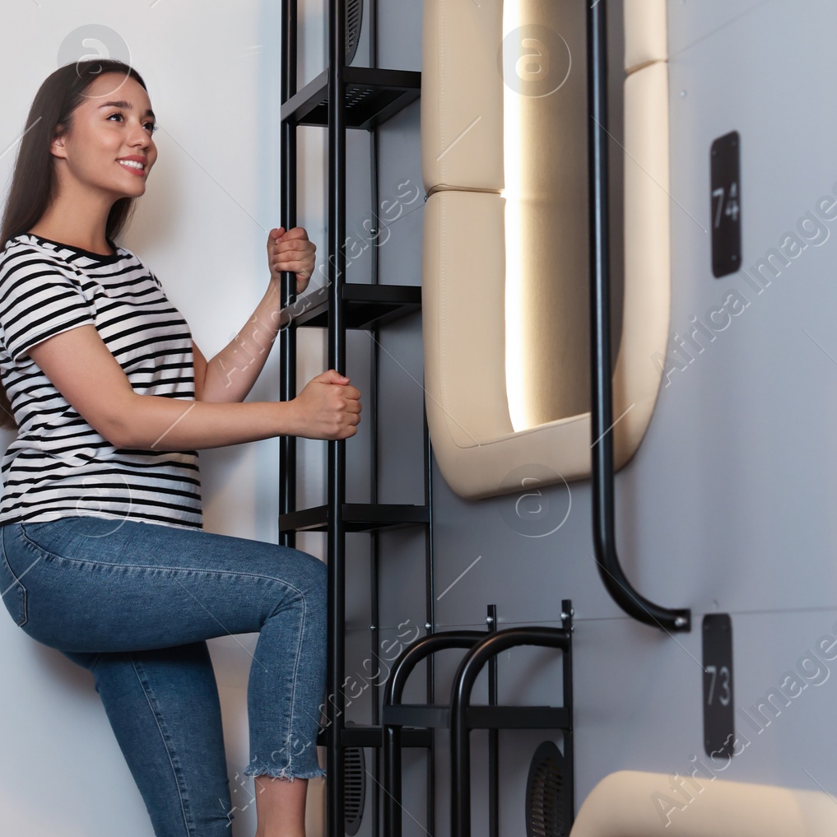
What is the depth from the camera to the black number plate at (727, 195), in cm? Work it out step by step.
Edges: (723, 135), (726, 276)
Actual size parallel to the image plane ≈ 14.8 cm
Size in pixels = sqrt((726 - 723)^2 + (276 - 135)^2) = 141 px
Focal length ≈ 1780 px
Depth = focal length * actual size / size in pixels = 1780 * 14.8 / 141 = 186.8 cm
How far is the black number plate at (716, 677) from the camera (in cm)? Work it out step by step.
Edges: (716, 612), (719, 760)
Actual size parallel to the image plane ≈ 15.3 cm
Size in pixels = sqrt((719 - 716)^2 + (760 - 612)^2) = 148 px
Depth = focal length * actual size / size in pixels = 1780 * 15.3 / 148 = 184.0 cm
